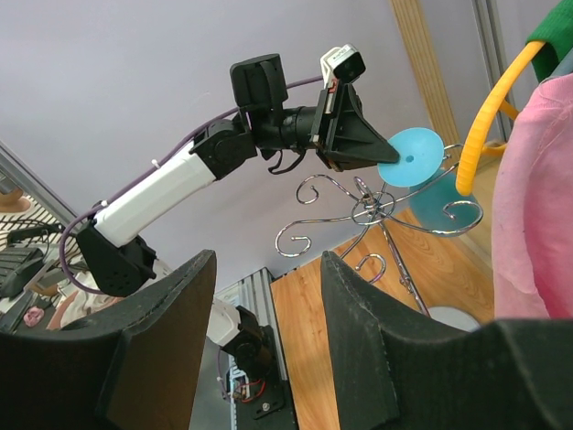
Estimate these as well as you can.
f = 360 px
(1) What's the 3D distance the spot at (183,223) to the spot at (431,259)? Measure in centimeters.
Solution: 58.4
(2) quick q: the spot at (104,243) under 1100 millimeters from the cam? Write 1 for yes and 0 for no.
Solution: 1
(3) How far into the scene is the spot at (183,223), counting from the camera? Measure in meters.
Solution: 0.892
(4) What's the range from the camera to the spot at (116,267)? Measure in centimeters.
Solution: 50.2
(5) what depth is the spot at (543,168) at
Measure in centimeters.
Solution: 24.2
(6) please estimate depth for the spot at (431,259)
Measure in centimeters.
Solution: 74.0
